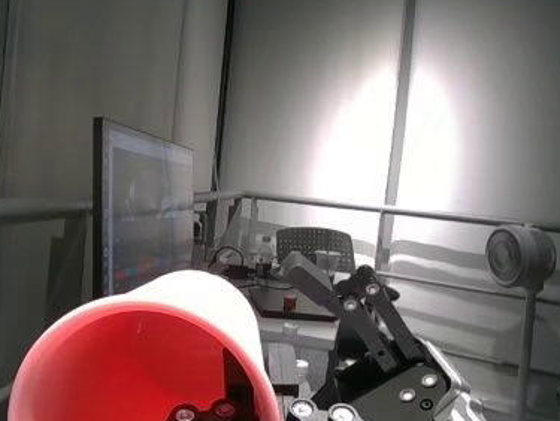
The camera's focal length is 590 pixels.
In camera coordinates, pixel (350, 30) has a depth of 9.6 feet.
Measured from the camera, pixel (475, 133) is 9.0 feet away.
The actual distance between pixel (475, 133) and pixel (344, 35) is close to 2.6 feet.
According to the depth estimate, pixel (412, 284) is 9.4 feet from the camera.
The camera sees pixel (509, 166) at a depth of 8.9 feet.
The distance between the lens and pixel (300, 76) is 9.8 feet.
